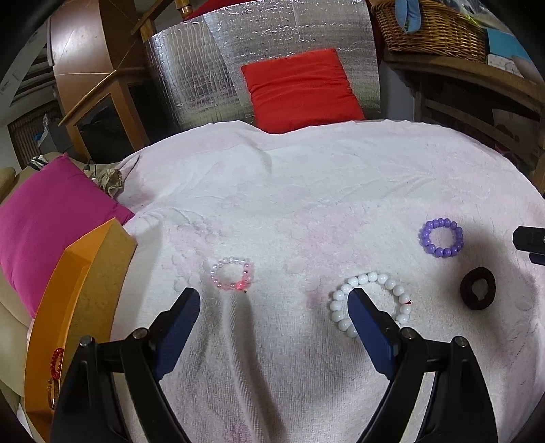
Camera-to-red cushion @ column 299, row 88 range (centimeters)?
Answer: It's about 62.9 cm away.
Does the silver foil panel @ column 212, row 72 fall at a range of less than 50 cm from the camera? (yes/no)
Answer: No.
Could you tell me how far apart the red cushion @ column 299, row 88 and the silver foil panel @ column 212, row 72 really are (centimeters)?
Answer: The distance is about 40.9 cm.
